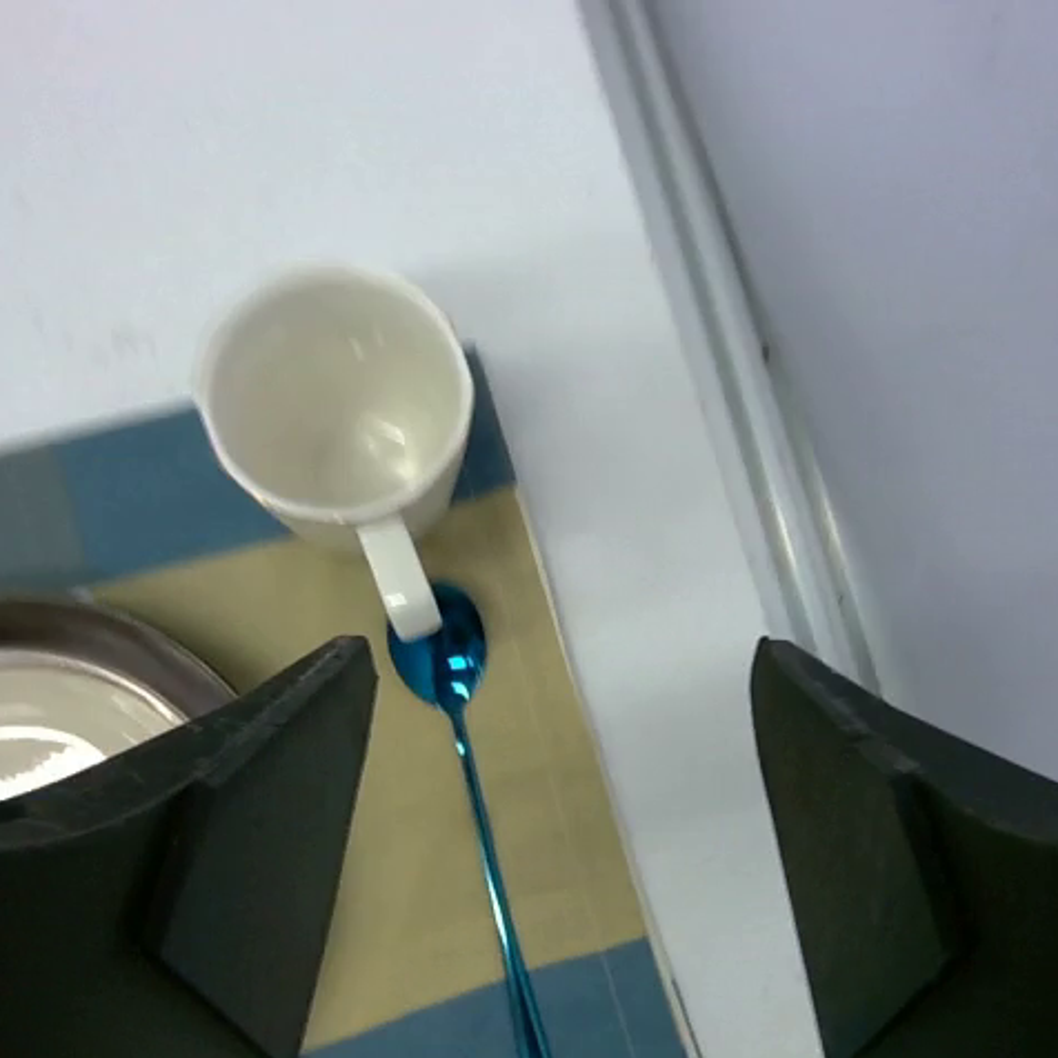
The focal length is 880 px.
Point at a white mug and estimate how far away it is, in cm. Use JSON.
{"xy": [334, 390], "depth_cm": 31.5}
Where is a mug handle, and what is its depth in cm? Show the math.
Position in the image: (390, 550)
Opposite edges: (379, 522), (421, 634)
Size in the image = √((421 - 379)² + (634 - 522)²) = 120 px
Actual size ≈ 3.8 cm
Distance = focal length × actual size / size in the image = 880 × 3.8 / 120 = 27.9 cm
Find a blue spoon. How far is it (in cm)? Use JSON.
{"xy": [438, 665], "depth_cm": 34.8}
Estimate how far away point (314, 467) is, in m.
0.351
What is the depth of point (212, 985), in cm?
8.3
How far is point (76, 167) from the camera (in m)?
0.381
